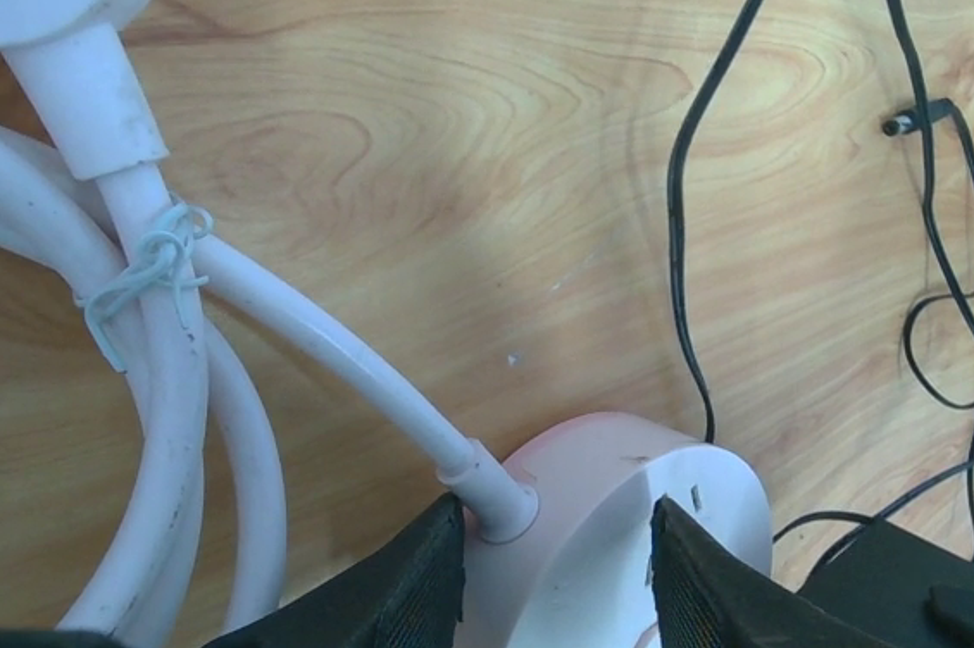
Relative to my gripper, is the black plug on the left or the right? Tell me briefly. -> My answer: right.
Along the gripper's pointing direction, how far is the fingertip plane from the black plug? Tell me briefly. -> 15.5 centimetres or so.
